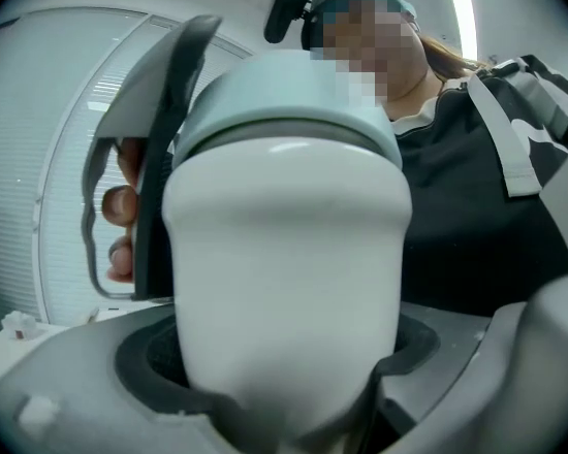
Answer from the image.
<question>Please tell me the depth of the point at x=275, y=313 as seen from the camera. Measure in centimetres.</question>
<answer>It's 5 centimetres away.</answer>
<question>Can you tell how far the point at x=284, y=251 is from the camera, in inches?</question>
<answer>2 inches or so.</answer>
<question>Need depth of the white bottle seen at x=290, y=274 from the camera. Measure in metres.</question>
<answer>Roughly 0.05 metres.</answer>
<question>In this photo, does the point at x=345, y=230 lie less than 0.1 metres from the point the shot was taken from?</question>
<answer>yes</answer>
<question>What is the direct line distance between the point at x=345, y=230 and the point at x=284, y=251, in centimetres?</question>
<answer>Looks like 2 centimetres.</answer>
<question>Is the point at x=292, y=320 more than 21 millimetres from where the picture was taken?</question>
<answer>yes</answer>
